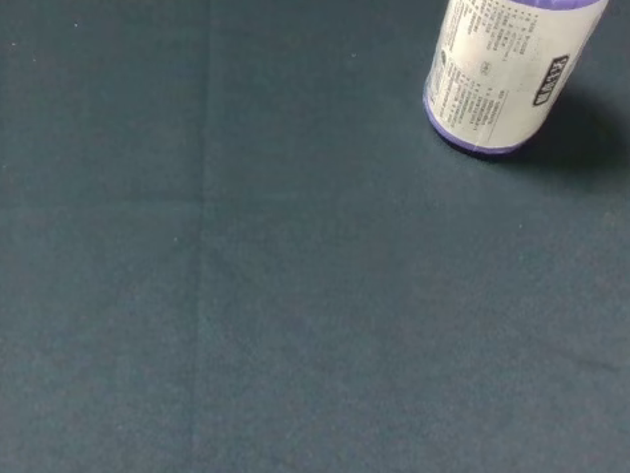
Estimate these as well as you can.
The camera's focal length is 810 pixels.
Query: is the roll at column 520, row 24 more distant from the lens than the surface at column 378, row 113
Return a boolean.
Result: false
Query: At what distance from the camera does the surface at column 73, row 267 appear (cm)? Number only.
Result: 37.4
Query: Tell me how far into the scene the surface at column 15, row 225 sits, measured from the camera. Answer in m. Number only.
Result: 0.383
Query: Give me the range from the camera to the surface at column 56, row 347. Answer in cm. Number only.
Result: 35.5
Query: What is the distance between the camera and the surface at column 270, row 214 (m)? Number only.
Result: 0.396
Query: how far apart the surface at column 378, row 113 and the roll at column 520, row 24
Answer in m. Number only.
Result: 0.107
